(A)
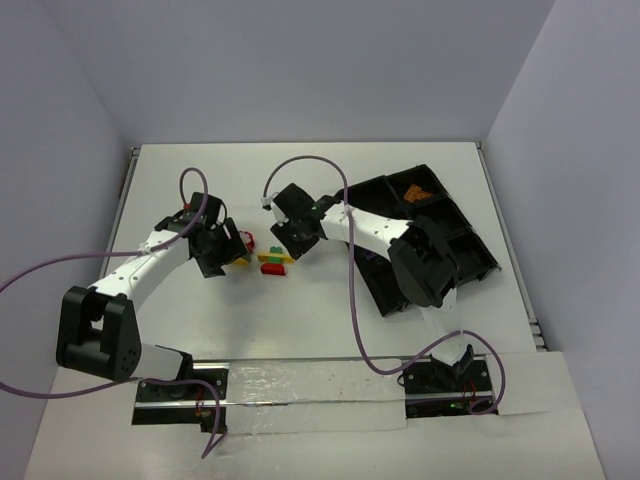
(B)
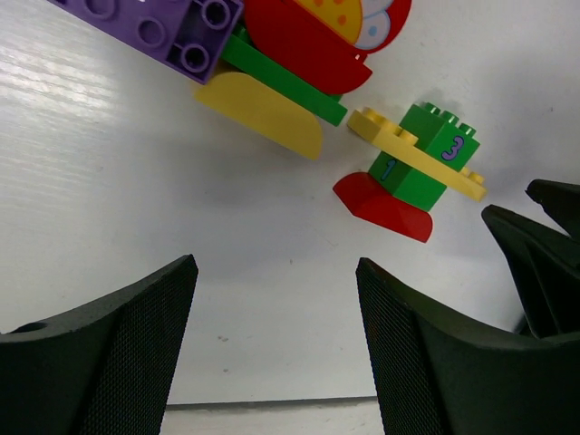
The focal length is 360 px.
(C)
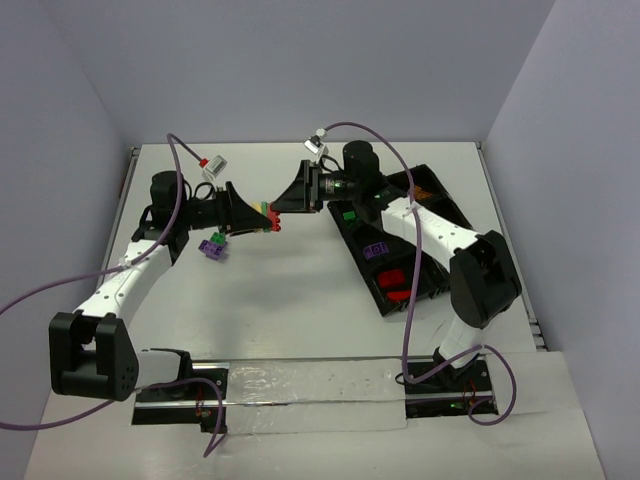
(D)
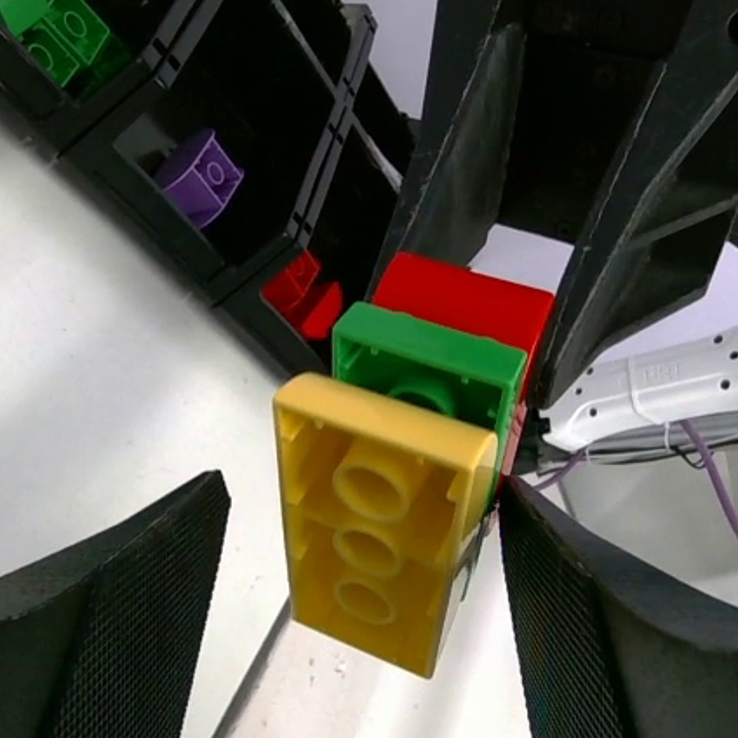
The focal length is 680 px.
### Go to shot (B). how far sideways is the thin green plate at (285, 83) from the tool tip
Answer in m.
0.004 metres right.

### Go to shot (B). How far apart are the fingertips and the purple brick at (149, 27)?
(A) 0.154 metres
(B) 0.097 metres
(B) 0.097 metres

